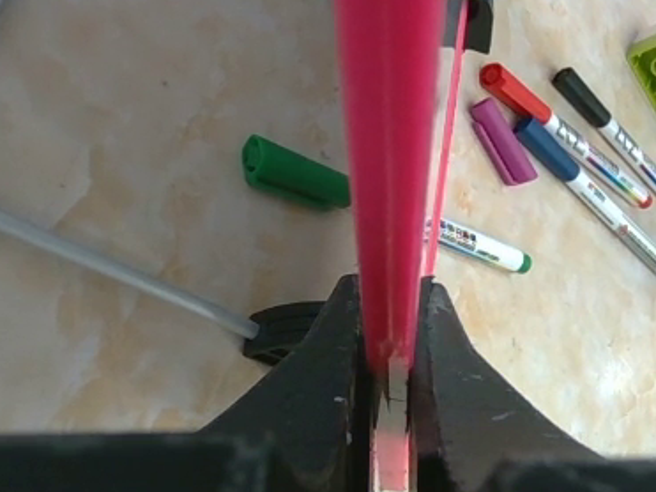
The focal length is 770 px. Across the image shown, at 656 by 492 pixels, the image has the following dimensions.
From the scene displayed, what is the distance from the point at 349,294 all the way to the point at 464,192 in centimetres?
18.3

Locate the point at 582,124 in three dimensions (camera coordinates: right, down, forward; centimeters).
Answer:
(13.5, -6.4, 39.3)

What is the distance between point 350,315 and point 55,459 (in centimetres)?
9.0

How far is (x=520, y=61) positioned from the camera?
14.38 inches

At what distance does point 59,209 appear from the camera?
198 mm

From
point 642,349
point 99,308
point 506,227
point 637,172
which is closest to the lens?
point 99,308

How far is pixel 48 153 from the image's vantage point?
0.653 feet

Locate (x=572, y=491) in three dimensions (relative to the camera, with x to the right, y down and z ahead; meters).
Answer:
(0.012, 0.012, 0.038)

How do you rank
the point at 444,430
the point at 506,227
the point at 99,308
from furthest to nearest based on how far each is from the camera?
the point at 506,227
the point at 99,308
the point at 444,430

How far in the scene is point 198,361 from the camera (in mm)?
214

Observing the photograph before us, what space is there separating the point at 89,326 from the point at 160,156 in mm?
52

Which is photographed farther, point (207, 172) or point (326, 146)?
point (326, 146)

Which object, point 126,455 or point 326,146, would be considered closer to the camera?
point 126,455

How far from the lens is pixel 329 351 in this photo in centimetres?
10.8

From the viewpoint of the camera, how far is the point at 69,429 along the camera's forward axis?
0.618ft

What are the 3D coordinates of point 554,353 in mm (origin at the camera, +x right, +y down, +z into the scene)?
(99, 47, 330)

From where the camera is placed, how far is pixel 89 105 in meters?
0.209

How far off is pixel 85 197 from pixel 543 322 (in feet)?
0.678

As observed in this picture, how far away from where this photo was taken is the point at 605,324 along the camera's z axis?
14.31 inches

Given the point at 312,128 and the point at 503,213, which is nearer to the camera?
the point at 312,128

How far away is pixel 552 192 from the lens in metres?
0.358

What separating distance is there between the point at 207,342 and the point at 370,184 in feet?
0.519

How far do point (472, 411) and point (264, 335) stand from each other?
138 millimetres
